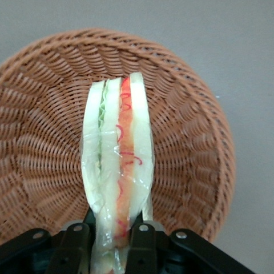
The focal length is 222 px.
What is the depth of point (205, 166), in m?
0.244
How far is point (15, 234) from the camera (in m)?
0.267
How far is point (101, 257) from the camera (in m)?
0.128
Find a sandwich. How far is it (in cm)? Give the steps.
Position in the image: (118, 171)
Opposite edges: (111, 79), (125, 261)
Span in pixels = sqrt((125 - 111)^2 + (261 - 79)^2) = 183 px
Physical span: about 12.9 cm
Distance = focal length * physical span / span in pixels = 222 * 12.9 / 183 = 15.6 cm
